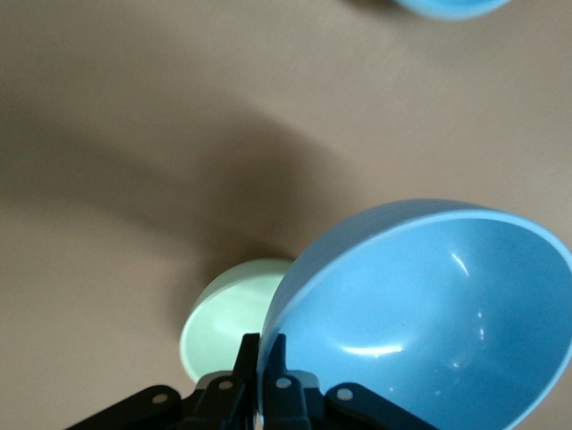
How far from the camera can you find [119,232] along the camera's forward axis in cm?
29.1

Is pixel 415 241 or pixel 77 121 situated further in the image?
pixel 77 121

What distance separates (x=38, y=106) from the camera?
242mm

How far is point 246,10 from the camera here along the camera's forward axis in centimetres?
23.9

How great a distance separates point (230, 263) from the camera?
1.055 feet

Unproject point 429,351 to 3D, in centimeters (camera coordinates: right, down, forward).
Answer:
(7.1, 6.7, 18.2)

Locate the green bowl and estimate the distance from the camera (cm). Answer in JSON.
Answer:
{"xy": [228, 315], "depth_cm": 31.5}

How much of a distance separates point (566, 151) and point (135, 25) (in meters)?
0.370

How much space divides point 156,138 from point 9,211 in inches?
4.77

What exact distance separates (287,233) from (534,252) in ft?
0.658

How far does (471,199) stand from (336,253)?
0.877ft

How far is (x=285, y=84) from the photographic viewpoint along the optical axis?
0.868 feet

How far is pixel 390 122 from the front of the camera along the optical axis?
11.47 inches

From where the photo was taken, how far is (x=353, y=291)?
180mm

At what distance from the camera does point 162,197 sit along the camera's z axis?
28.5 centimetres

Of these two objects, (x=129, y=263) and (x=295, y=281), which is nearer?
(x=295, y=281)

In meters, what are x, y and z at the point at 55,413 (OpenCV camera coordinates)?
(-0.227, 0.195, 0.362)

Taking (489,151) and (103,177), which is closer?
(103,177)
